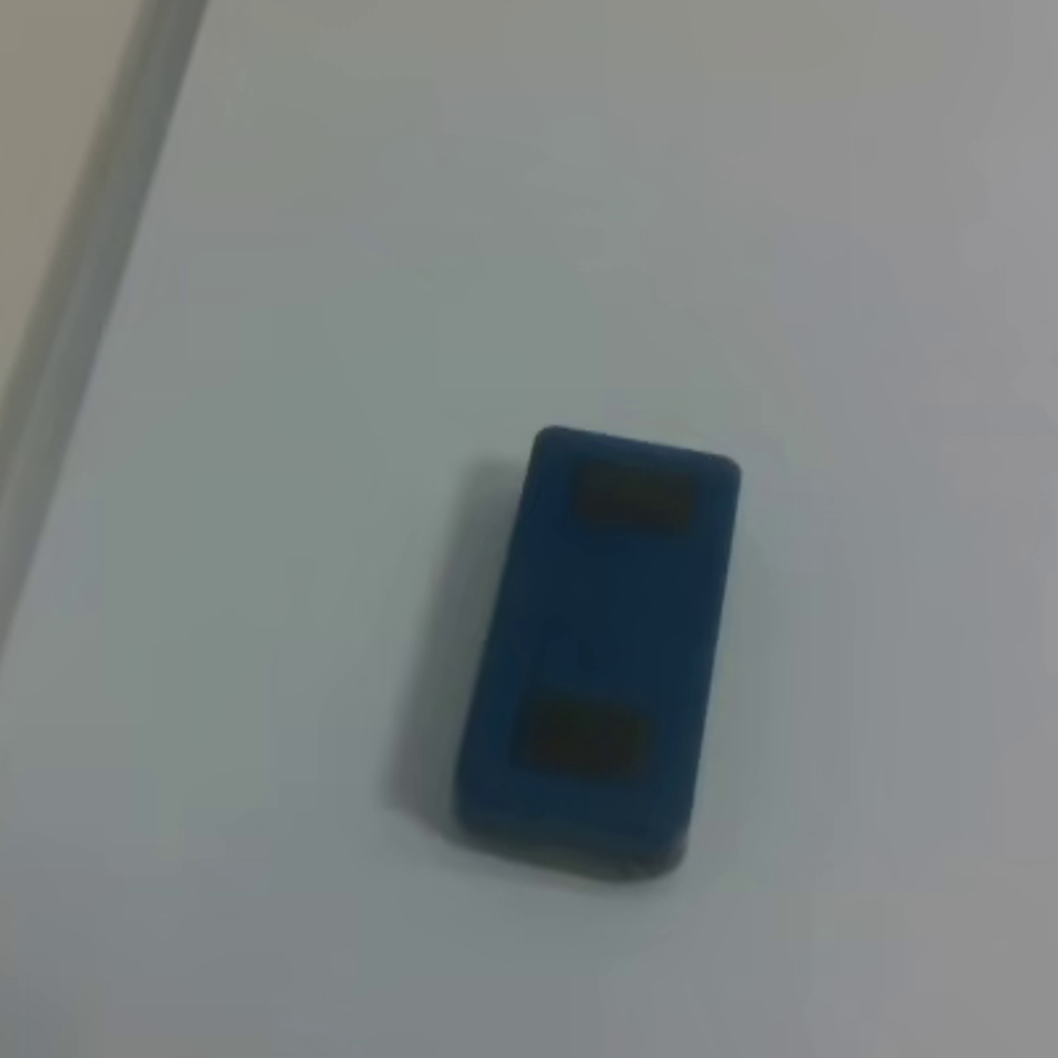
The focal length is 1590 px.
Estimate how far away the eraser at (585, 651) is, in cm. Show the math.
True size: about 5.1 cm
Opposite edges: (486, 634), (713, 675)
Size in pixels = sqrt((713 - 486)^2 + (675 - 634)^2) = 231 px
Depth = focal length * true size / size in pixels = 1590 * 5.1 / 231 = 35.1 cm
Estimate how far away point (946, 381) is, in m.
0.43
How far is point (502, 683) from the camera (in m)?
0.35
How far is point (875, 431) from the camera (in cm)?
42.0
